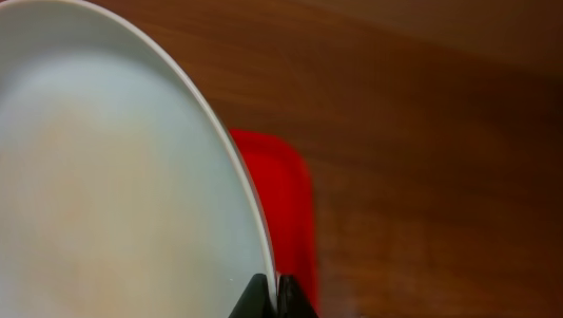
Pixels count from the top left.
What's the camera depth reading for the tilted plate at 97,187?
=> 0.129 metres, roughly.
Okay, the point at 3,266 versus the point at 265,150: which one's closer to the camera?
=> The point at 3,266 is closer to the camera.
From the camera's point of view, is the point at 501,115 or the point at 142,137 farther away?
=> I'd go with the point at 501,115.
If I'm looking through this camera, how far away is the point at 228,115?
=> Approximately 0.364 metres.
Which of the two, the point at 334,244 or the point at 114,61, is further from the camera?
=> The point at 334,244 is farther.
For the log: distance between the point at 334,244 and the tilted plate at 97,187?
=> 0.259 metres or so.
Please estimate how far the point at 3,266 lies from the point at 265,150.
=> Roughly 0.239 metres in a straight line.
